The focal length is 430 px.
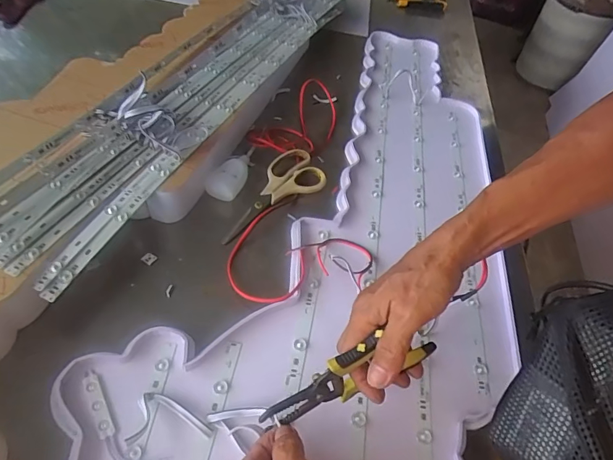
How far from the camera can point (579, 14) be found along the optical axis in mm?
2331

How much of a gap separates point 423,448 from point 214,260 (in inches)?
11.76

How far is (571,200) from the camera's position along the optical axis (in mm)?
358

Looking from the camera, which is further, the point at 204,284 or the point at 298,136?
the point at 298,136

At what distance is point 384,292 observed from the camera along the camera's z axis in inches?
13.48

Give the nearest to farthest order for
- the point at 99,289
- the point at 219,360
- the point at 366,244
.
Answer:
the point at 219,360
the point at 99,289
the point at 366,244

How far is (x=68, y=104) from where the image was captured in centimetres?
58.9

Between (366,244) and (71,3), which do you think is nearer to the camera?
(366,244)

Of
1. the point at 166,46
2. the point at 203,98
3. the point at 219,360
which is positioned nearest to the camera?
the point at 219,360

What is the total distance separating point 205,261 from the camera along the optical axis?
51.8 cm

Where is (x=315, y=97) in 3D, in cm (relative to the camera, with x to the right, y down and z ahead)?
(1.6, -23.0, 75.7)

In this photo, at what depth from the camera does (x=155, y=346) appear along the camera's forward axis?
42.3 cm

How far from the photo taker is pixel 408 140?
71.7 centimetres

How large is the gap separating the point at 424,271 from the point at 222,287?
0.842 ft

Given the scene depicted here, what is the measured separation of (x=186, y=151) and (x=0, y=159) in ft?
0.692

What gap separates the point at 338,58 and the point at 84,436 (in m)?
0.756

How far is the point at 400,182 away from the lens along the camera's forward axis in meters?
0.639

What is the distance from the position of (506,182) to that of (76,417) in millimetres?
413

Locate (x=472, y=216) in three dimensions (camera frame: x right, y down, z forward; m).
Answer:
(0.133, -0.011, 0.349)

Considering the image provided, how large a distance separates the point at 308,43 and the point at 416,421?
0.677 m

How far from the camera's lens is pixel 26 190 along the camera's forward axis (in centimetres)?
46.0

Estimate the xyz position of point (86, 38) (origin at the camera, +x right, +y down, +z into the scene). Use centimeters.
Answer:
(-44.2, -38.4, 87.2)

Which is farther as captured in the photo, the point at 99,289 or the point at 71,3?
the point at 71,3
